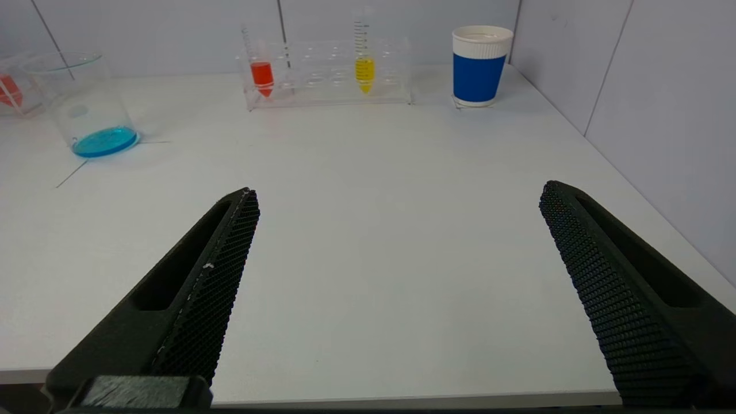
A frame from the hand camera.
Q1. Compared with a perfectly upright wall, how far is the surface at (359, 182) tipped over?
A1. 90°.

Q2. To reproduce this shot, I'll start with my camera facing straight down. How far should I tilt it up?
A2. 53°.

